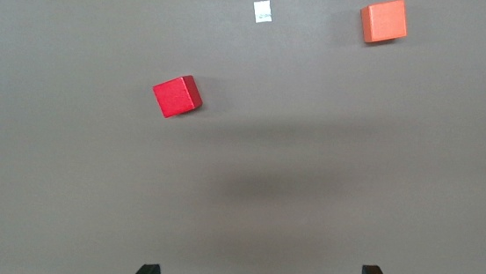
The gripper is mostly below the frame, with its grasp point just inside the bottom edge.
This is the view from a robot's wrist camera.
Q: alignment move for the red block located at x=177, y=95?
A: About 144 mm left and 103 mm up.
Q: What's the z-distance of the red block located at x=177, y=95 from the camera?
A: Estimated at 488 mm.
